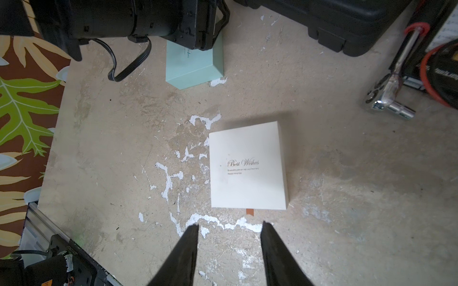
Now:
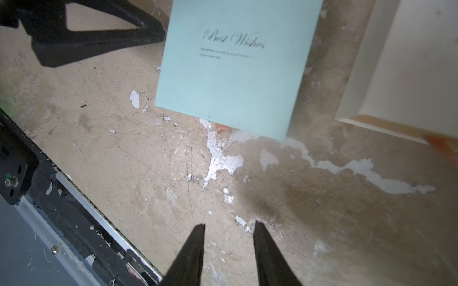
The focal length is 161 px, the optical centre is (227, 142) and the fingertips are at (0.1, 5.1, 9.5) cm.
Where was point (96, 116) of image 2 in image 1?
[124, 232]
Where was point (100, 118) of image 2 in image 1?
[126, 233]
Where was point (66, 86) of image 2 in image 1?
[108, 219]
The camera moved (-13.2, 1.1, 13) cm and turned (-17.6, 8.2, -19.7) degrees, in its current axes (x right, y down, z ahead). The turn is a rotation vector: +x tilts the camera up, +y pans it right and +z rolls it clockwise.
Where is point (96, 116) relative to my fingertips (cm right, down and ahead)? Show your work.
Match in image 1: (124, 232)
Lens distortion: small, but non-square pixels can throw off triangulation
Estimated depth ≈ 18.0 cm
Right of the camera ≈ -14.8 cm
Down from the camera ≈ -2.7 cm
Offset = (right, down, depth) − fingertips = (-14.8, -2.7, 18.0) − (0.1, 5.1, 9.5) = (-14.9, -7.8, 8.5) cm
Would the fingertips close on that exact spot? no
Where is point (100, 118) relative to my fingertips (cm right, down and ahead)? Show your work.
Match in image 1: (126, 233)
Lens distortion: small, but non-square pixels can throw off triangulation
Estimated depth ≈ 17.8 cm
Right of the camera ≈ -14.1 cm
Down from the camera ≈ -2.4 cm
Offset = (right, down, depth) − fingertips = (-14.1, -2.4, 17.8) − (0.1, 5.1, 9.5) = (-14.2, -7.5, 8.3) cm
Would the fingertips close on that exact spot? no
